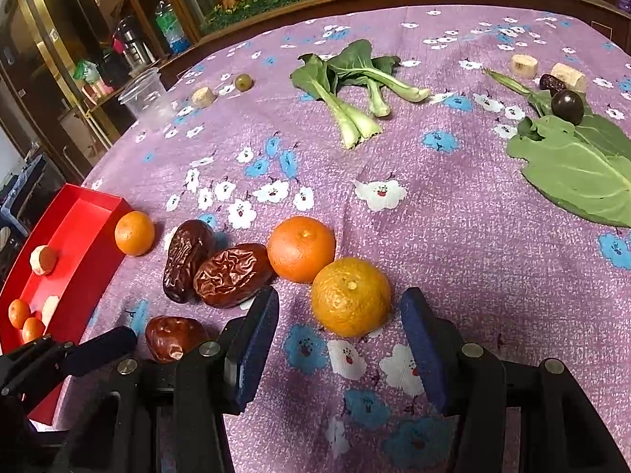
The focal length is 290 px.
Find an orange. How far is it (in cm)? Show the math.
Pixel: (348, 291)
Edge pixels: (351, 257), (351, 337)
Span in pixels = 337 - 257 = 80 px
Actual span: about 3.2 cm
Depth = focal length * actual span / span in pixels = 290 * 3.2 / 80 = 11.6 cm
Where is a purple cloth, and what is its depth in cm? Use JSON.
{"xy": [341, 423], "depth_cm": 8.9}
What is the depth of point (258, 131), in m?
0.257
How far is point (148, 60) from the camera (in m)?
1.285
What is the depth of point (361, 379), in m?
0.105
